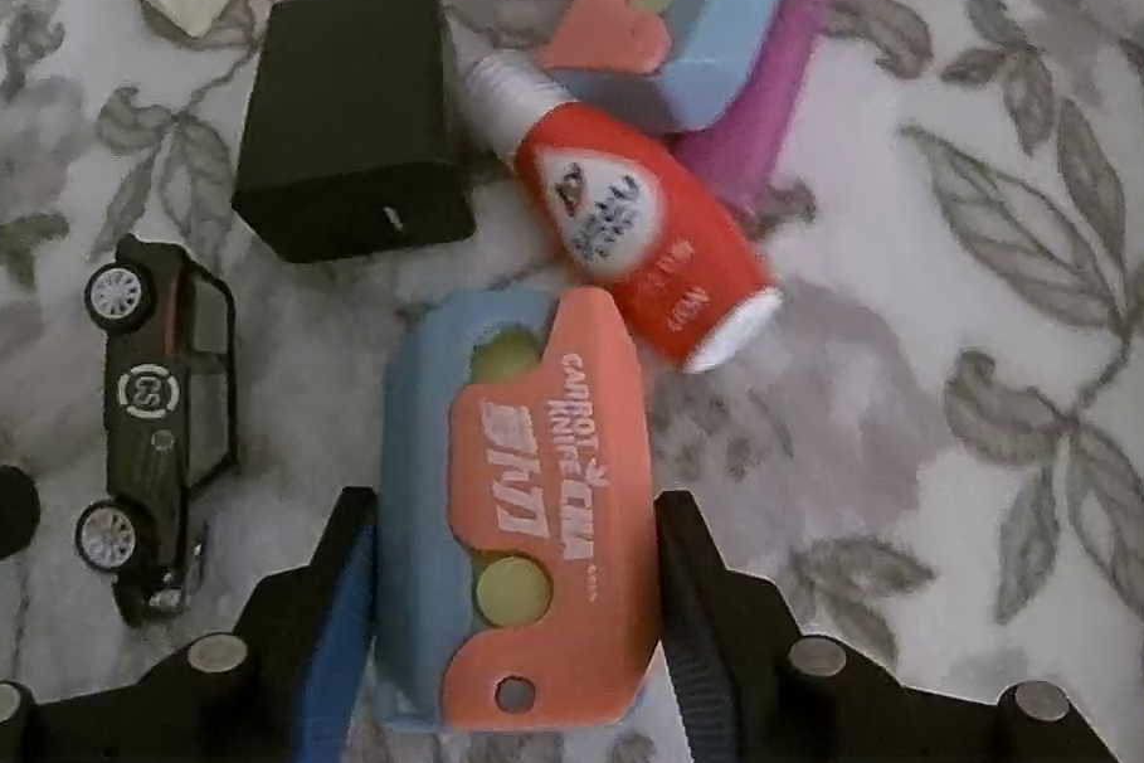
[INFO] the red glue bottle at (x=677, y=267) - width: 2.5 cm.
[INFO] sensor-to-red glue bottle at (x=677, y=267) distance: 12.8 cm.
